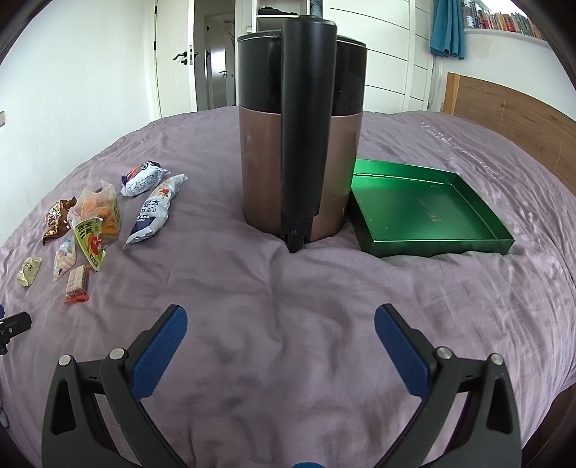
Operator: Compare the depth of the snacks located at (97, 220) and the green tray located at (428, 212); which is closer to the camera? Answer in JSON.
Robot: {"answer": "snacks"}
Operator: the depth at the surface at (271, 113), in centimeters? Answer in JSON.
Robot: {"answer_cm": 16.4}
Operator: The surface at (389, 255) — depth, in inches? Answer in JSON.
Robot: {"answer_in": 8.6}
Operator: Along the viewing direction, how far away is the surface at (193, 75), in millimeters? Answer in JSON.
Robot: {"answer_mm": 1129}
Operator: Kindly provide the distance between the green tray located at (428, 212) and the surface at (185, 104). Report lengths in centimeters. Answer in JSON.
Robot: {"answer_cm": 168.4}
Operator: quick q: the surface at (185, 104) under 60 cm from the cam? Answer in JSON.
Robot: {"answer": false}
